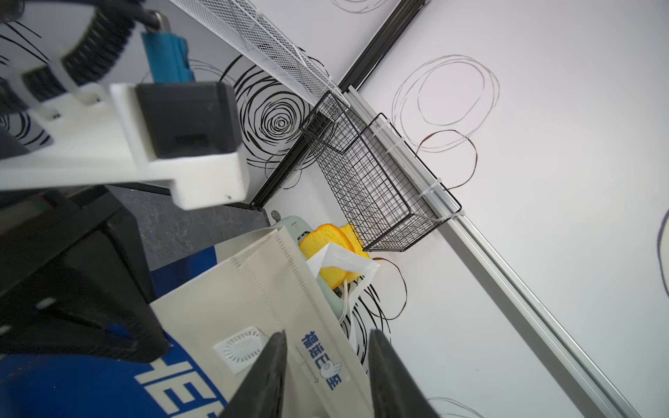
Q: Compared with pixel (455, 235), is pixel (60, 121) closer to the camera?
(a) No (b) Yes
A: (b)
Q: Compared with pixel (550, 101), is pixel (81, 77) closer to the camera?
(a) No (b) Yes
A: (b)
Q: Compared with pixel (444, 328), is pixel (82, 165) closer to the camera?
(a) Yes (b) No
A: (a)
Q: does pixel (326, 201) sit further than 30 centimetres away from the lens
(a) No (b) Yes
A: (b)
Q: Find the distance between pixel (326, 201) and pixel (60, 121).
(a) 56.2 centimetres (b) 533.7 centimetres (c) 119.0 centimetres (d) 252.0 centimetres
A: (a)
